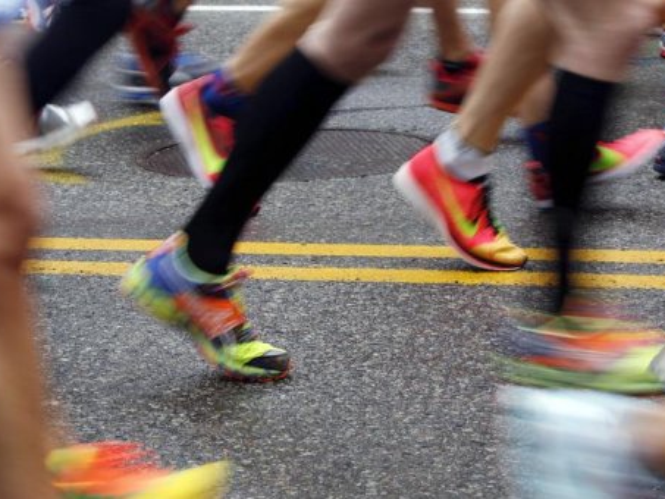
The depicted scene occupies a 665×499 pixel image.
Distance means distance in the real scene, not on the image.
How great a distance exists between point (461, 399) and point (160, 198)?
6.10 ft

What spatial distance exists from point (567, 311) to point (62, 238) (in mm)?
2074

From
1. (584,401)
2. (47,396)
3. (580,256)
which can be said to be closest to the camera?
(584,401)

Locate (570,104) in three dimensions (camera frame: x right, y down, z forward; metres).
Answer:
(0.39, -0.24, 2.81)

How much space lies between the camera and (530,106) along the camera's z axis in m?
4.09

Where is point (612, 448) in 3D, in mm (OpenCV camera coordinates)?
(386, 274, 2336)

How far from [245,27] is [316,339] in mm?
4168

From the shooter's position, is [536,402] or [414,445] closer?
[536,402]

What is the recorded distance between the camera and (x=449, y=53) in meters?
5.13

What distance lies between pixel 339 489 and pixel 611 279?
1.43 metres

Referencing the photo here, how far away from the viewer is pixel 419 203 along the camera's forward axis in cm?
415

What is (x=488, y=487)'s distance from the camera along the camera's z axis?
296 cm

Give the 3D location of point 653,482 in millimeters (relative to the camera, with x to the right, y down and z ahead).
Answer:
(487, 353, 2572)

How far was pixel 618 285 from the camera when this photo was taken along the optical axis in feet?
13.6

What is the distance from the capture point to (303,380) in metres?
3.51

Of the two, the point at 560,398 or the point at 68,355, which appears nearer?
the point at 560,398

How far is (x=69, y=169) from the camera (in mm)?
5391

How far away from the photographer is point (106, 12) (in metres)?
4.22

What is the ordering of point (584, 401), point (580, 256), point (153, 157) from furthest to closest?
1. point (153, 157)
2. point (580, 256)
3. point (584, 401)

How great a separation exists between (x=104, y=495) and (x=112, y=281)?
1785mm

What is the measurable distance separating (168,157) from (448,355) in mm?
2067

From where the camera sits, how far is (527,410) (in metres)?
2.58

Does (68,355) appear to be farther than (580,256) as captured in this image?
Yes
